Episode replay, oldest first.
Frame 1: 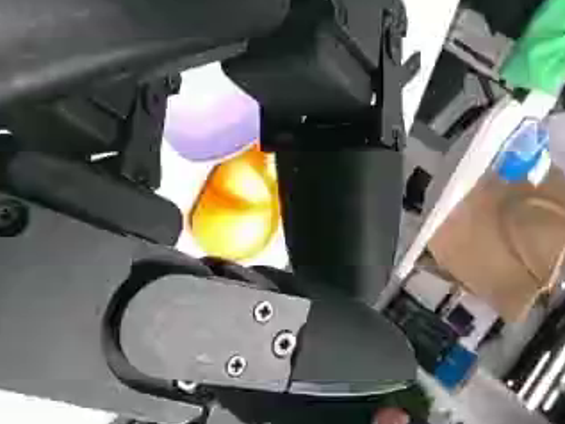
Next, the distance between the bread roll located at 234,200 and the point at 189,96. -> 0.12 metres
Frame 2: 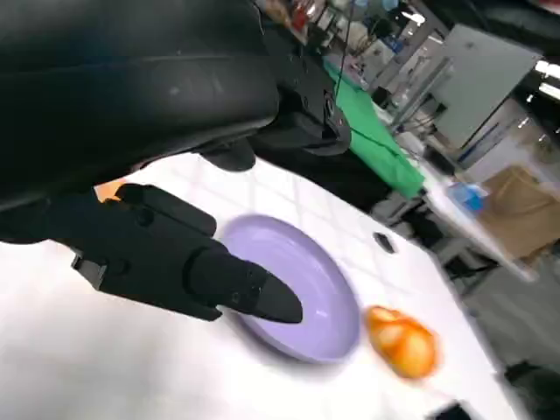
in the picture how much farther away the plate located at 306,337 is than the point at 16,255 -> 0.12 metres
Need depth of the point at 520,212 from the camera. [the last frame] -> 1.16 metres
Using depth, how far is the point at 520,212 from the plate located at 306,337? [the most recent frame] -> 1.12 metres
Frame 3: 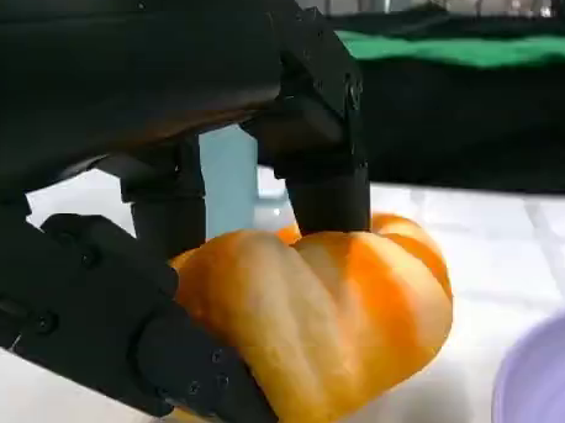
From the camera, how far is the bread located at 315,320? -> 0.12 metres
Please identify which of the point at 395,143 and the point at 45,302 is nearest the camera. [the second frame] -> The point at 45,302
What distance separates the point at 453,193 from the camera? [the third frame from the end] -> 1.26 metres
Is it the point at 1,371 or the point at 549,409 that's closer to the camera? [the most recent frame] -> The point at 549,409
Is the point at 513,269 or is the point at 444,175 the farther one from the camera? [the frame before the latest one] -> The point at 444,175
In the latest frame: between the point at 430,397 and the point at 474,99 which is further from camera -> The point at 474,99
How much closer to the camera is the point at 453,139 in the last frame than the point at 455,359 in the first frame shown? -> 5.53 metres
